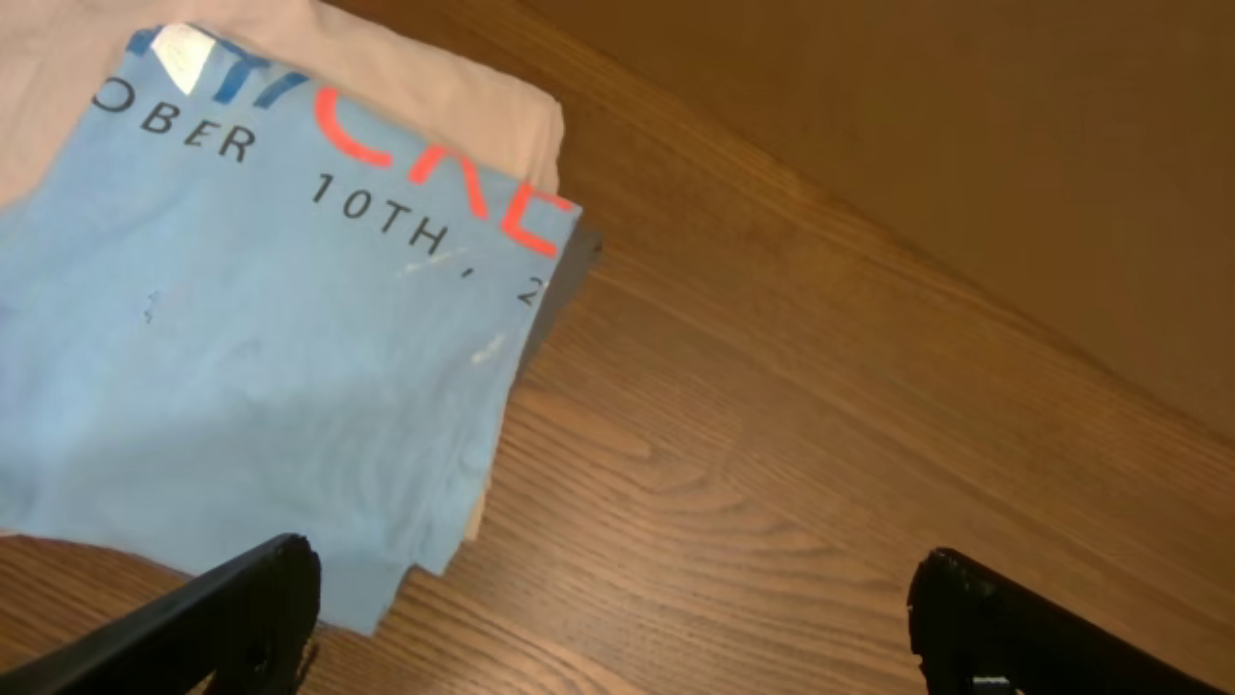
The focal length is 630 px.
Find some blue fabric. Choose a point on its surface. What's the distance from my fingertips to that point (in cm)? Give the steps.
Where the fingertips would meet: at (613, 572), depth ~ 9.5 cm
Blue fabric: at (259, 358), depth ~ 26.5 cm
Ahead = object depth - fingertip depth = 26.5 - 9.5 = 17.0 cm
Right of the fingertips ~ -15.2 cm
Down from the fingertips ~ -3.0 cm
Straight-line distance = sqrt(ahead**2 + right**2 + down**2) = sqrt(17.0**2 + (-15.2)**2 + (-3.0)**2) = 23.0 cm
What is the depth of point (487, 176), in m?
0.302
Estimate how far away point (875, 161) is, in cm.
44.5
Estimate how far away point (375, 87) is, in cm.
32.6
